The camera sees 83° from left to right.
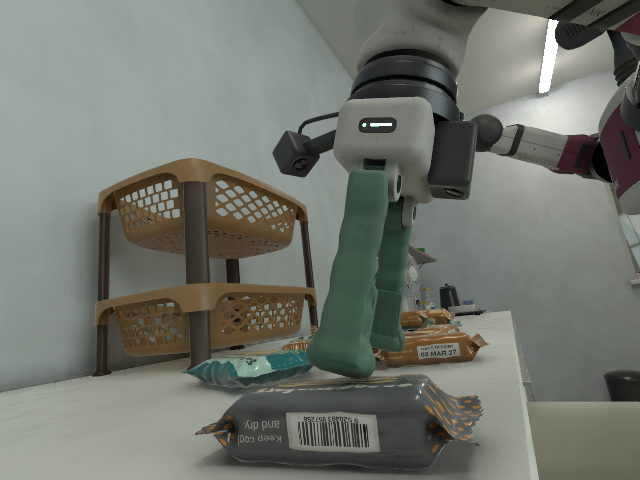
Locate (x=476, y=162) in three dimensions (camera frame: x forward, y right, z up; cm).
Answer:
(324.4, 141.5, 70.1)

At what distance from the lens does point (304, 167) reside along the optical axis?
0.870 ft

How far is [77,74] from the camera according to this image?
753 millimetres

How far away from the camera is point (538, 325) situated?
9.361 feet

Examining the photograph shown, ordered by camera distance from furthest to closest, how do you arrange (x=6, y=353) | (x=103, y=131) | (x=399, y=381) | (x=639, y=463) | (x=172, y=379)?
1. (x=103, y=131)
2. (x=6, y=353)
3. (x=172, y=379)
4. (x=639, y=463)
5. (x=399, y=381)

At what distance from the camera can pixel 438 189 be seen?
0.676 ft

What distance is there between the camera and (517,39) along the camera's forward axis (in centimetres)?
243.6

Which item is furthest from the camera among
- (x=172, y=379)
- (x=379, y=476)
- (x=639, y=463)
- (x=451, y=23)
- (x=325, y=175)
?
(x=325, y=175)

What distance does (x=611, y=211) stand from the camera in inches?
107.90

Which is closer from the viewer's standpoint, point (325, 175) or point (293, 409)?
point (293, 409)

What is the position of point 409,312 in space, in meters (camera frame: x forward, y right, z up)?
(0.556, 0.139, -0.112)

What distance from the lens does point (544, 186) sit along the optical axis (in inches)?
116.93

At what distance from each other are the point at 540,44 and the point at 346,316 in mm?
3137

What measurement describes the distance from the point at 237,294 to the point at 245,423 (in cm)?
48.7

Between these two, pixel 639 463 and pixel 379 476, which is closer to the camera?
pixel 379 476

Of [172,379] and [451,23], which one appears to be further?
[172,379]

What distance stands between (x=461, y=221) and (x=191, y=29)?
2743 mm

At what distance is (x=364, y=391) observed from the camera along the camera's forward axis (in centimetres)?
13.8

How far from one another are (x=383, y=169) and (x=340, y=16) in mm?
2294

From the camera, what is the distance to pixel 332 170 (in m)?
1.94

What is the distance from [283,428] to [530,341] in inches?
129.45

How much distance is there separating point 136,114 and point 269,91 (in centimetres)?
73.0

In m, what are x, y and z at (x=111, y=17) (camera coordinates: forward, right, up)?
(0.857, -0.498, 0.531)
